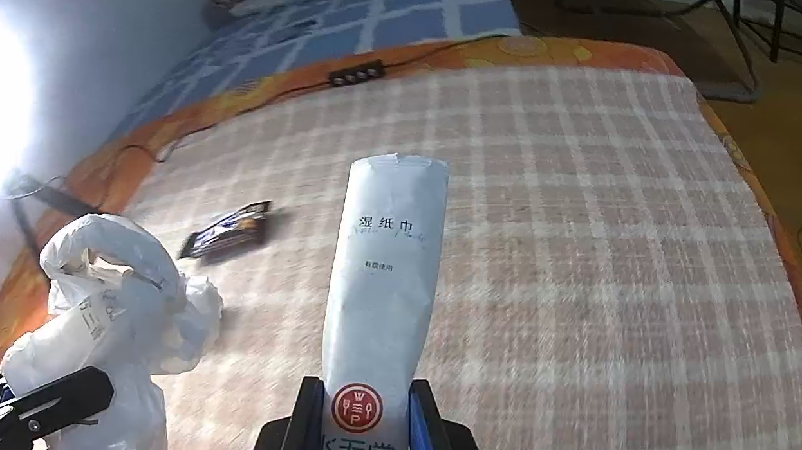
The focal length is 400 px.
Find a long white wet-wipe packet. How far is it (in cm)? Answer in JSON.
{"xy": [394, 211], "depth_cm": 14.1}
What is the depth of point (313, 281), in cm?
27.4
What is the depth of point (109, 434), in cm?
13.2
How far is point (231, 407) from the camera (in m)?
0.239
